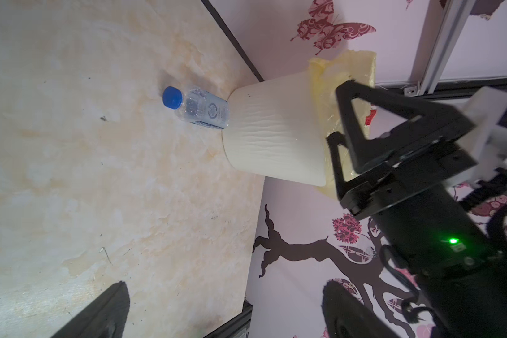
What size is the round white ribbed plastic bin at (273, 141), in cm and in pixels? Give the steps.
True span ≈ 21.8 cm
Opposite edges: (259, 82), (283, 179)
Apparent span = sqrt((283 - 259)^2 + (179 - 82)^2) = 100 px
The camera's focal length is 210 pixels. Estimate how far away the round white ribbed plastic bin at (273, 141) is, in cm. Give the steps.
Distance = focal length * true span / apparent span = 210 * 21.8 / 100 = 45.8 cm
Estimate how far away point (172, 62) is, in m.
0.381
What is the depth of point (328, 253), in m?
0.664
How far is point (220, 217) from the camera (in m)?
0.553
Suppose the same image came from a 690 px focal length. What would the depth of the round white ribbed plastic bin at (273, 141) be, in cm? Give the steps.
Distance = focal length * true span / apparent span = 690 * 21.8 / 100 = 150.4 cm
